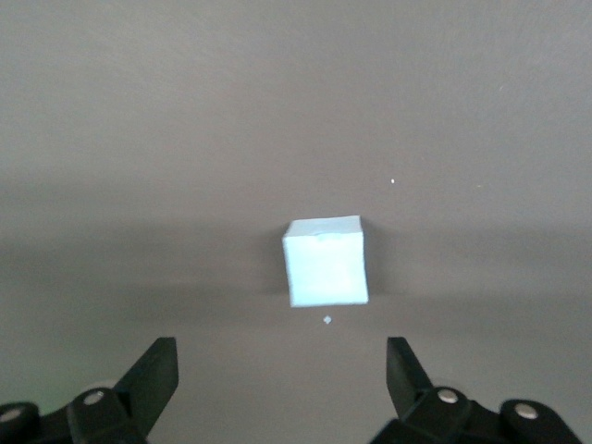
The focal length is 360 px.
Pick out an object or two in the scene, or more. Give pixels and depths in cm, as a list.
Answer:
- blue block (324,262): 28.8 cm

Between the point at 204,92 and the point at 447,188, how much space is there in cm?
23.2

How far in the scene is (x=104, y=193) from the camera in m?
0.350

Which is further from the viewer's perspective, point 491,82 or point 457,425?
point 491,82

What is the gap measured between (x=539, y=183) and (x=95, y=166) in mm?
408

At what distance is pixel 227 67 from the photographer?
309 mm

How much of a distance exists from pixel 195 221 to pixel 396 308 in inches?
8.42

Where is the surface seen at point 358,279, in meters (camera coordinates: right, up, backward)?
(0.048, -0.045, -0.288)

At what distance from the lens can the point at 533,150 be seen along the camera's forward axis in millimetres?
302

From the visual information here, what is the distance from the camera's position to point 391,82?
11.79 inches

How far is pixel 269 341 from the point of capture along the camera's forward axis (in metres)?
0.374

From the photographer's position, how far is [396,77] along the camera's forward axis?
29.8cm

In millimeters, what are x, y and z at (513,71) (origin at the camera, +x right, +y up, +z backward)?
(175, 123, -288)

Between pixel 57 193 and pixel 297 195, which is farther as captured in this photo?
pixel 57 193

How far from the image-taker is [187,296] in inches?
14.56

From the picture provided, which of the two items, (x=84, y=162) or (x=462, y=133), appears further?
(x=84, y=162)

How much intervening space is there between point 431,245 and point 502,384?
167mm

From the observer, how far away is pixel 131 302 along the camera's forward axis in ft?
1.240
